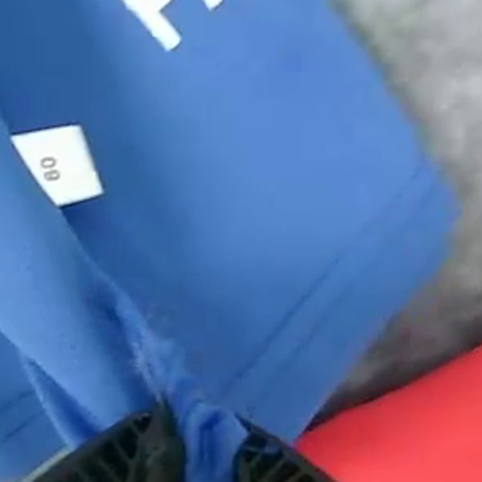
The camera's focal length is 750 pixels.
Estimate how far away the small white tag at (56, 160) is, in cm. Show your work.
Real size ≈ 1.8 cm
Endpoints: (45, 130), (71, 202)
Size in pixels = sqrt((71 - 45)^2 + (202 - 130)^2) = 77 px
Distance = focal length * real size / size in pixels = 750 * 1.8 / 77 = 17.5 cm
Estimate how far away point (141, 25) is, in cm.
18.2
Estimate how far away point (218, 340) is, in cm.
19.6
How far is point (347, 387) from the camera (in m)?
0.225
